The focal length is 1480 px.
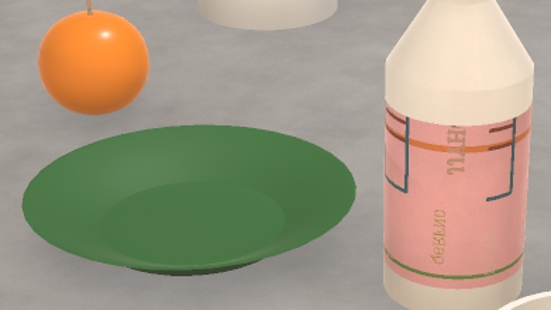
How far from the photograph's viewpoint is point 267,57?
971 mm

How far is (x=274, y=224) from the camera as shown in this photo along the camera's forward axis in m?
0.74

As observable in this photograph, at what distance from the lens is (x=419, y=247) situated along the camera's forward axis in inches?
25.77

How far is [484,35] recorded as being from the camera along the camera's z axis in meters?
0.62

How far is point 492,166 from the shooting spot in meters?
0.63

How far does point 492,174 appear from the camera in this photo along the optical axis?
2.085ft

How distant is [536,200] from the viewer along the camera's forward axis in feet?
2.52

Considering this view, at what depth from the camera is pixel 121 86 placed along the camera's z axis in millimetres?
861

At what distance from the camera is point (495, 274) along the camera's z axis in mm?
658
